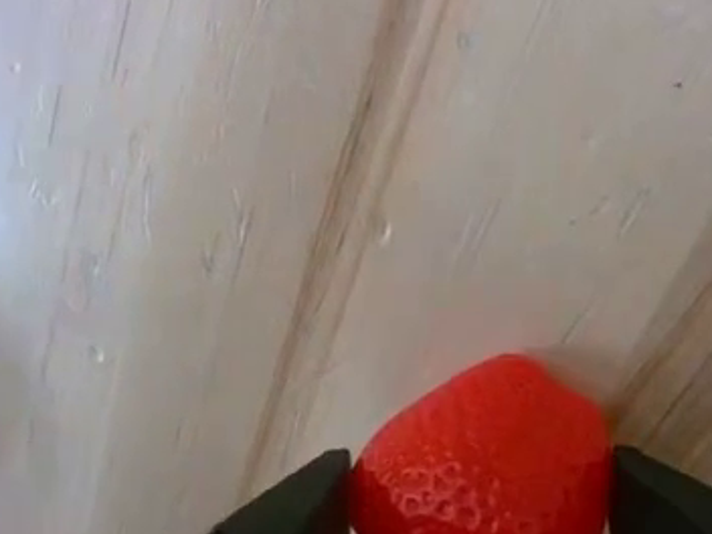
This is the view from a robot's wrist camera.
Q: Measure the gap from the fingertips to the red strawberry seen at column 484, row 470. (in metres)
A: 0.019m.
